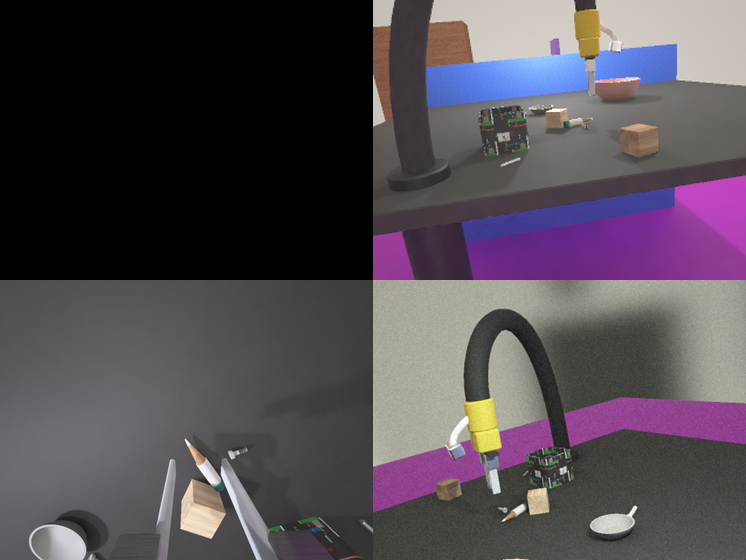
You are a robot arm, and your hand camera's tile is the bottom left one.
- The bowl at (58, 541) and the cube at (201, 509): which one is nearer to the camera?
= cube
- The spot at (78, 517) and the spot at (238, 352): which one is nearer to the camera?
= spot at (238, 352)
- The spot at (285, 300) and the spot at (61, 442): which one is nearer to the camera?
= spot at (285, 300)
